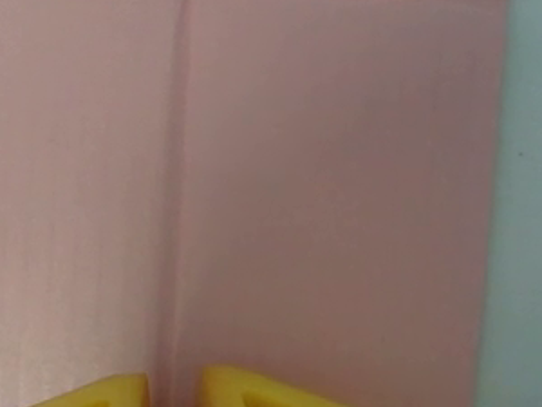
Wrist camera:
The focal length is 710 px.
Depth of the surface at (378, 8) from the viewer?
8.2 centimetres.
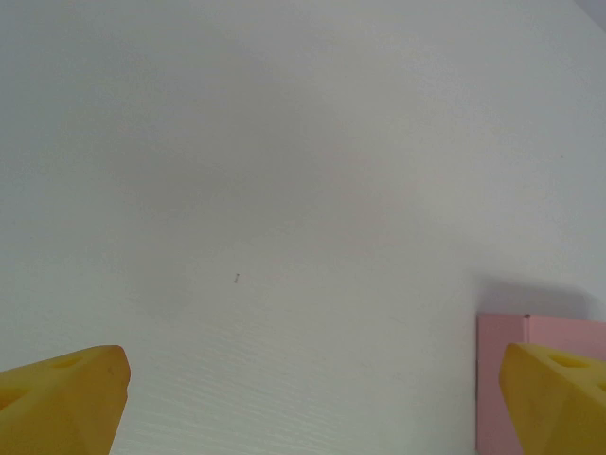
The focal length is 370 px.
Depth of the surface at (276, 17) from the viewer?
25.7 centimetres.
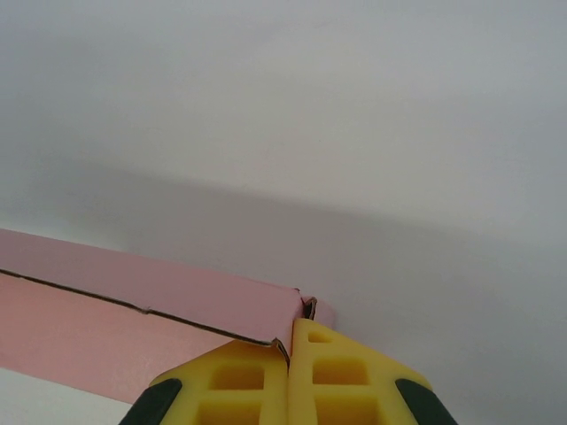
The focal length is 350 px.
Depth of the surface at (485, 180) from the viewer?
21.1 centimetres.
